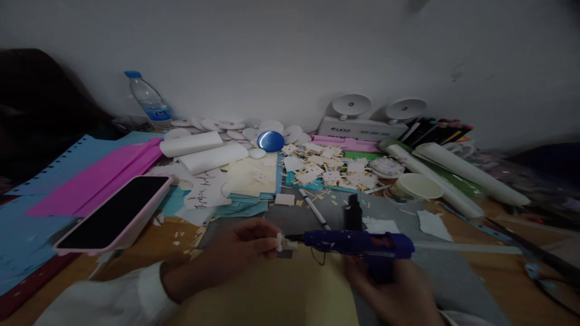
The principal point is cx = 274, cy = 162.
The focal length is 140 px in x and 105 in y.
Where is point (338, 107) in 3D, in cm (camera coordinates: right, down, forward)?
(17.5, -19.9, 39.4)

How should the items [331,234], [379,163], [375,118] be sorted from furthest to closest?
[375,118], [379,163], [331,234]

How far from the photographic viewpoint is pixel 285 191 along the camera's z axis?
33.4 centimetres

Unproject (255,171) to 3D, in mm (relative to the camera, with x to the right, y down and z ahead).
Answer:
(-50, 30, 361)

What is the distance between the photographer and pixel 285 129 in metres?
0.457

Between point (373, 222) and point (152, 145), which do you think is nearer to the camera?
point (373, 222)

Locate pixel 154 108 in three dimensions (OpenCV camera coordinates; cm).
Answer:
(-36.5, -21.6, 43.6)

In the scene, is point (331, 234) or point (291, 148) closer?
point (331, 234)

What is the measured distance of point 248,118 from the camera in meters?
0.496

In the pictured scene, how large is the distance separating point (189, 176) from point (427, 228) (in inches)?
20.30

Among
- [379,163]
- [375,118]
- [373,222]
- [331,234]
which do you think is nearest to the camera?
[331,234]

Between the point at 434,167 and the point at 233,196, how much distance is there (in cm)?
49.6

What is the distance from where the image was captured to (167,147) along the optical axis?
377mm

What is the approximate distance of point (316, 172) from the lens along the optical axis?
1.174 ft

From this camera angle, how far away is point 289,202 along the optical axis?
309 mm

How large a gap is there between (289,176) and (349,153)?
0.226 m

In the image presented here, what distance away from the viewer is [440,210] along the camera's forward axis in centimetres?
31.7

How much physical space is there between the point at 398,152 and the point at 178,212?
54.3 cm

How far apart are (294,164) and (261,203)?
151mm

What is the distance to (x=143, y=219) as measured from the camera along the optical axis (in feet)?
0.813

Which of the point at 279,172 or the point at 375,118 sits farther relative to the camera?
the point at 375,118

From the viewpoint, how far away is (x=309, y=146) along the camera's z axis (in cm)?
39.8

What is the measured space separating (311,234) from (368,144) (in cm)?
43.0
